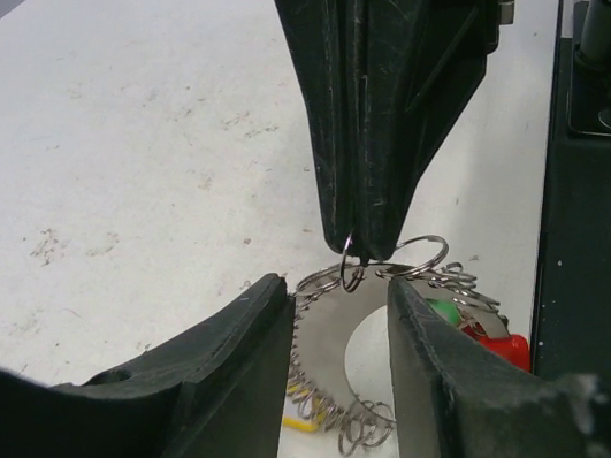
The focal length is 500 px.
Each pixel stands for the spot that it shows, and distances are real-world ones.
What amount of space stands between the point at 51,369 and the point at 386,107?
292 mm

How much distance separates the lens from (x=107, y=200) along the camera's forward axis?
16.33 inches

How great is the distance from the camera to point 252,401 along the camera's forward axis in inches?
3.94

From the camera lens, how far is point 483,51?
0.156 meters

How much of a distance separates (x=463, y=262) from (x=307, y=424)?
135 mm

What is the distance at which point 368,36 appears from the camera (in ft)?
0.383

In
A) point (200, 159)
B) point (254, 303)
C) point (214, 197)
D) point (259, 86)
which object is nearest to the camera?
point (254, 303)

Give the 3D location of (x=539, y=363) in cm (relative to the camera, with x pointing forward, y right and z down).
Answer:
(25.8, 12.7, 7.3)

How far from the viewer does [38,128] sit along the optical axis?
19.89 inches

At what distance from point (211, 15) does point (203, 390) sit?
0.593 m

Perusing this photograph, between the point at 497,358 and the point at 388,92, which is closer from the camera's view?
the point at 497,358

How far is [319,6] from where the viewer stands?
0.120m

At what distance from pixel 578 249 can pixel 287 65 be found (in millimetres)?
323

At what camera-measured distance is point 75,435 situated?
0.046 metres

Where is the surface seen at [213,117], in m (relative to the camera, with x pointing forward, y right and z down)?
(0.460, -0.082, -0.100)

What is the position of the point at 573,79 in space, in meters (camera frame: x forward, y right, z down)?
(0.386, 0.219, -0.122)

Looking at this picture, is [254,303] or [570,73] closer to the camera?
[254,303]

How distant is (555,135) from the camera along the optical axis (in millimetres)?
362

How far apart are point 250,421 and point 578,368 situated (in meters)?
0.222

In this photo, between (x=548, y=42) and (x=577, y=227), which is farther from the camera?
(x=548, y=42)

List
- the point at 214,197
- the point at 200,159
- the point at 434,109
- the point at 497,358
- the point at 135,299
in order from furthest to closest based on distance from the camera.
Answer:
1. the point at 200,159
2. the point at 214,197
3. the point at 135,299
4. the point at 434,109
5. the point at 497,358

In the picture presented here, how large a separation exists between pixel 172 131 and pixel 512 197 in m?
0.297

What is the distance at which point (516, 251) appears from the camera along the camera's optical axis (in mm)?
305
